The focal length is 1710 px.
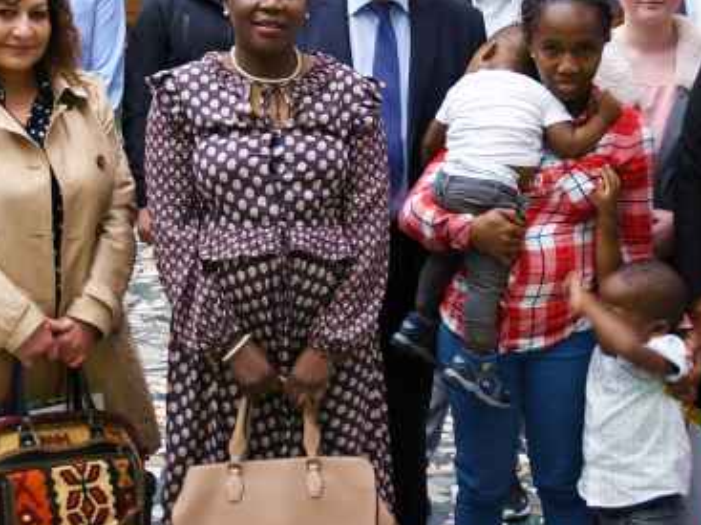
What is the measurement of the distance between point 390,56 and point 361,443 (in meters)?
1.10

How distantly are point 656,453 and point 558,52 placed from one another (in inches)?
36.4

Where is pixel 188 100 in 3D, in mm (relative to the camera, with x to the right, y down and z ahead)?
(-337, -337, 3558)

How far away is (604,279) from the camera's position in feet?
12.6

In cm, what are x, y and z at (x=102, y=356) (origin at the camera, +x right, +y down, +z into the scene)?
(-55, 21, 380)

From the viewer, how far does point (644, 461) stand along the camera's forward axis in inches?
151

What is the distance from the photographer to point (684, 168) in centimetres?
393

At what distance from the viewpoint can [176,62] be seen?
4829 millimetres

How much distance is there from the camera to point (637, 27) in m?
4.19

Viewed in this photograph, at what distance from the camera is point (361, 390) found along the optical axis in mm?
3660

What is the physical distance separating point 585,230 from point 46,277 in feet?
3.95

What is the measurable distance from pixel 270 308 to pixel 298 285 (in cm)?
8

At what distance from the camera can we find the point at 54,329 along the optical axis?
362cm

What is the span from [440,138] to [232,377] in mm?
851

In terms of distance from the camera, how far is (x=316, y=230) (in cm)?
356

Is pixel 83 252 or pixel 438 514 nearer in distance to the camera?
pixel 83 252

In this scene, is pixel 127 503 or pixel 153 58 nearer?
pixel 127 503

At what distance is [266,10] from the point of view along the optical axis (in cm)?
353

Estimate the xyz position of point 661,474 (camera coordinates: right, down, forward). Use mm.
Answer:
(699, 476, 3828)

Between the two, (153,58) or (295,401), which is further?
(153,58)

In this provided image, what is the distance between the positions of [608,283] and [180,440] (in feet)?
3.31
